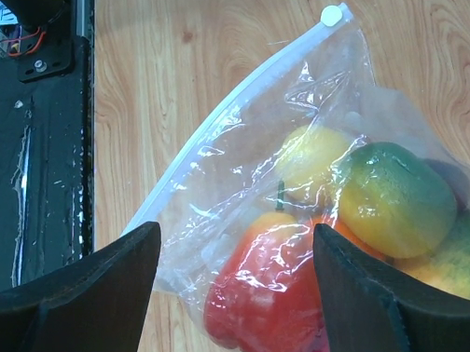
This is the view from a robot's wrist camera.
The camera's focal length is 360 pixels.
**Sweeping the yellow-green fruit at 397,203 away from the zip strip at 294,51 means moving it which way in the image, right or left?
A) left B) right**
B

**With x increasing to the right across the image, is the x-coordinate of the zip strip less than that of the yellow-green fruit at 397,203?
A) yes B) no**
A

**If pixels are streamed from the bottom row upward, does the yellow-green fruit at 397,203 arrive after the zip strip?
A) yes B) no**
B

